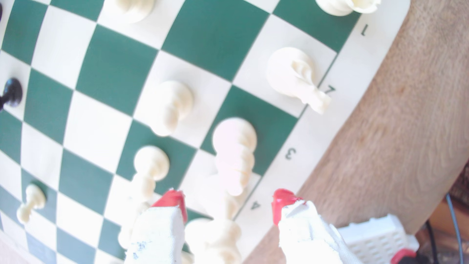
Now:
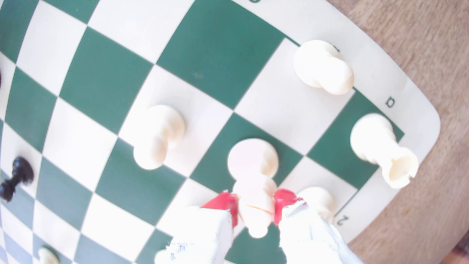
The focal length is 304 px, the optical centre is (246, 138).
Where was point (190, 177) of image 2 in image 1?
[161, 49]
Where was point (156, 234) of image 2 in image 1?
[133, 127]
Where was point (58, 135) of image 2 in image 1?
[47, 42]
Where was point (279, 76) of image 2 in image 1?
out of view
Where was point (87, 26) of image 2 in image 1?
out of view
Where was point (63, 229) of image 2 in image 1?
[47, 149]
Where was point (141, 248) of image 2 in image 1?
[120, 151]
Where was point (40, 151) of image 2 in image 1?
[30, 65]
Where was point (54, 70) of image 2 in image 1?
out of view
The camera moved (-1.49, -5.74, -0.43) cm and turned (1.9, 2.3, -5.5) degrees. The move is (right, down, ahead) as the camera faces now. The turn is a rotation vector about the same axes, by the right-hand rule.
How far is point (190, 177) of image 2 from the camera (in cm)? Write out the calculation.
In image 1: (161, 49)
Lens distortion: too large to triangulate
Depth ≈ 13.3 cm
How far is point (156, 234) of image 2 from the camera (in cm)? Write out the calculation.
In image 1: (133, 127)
Lens distortion: too large to triangulate
Depth ≈ 14.7 cm
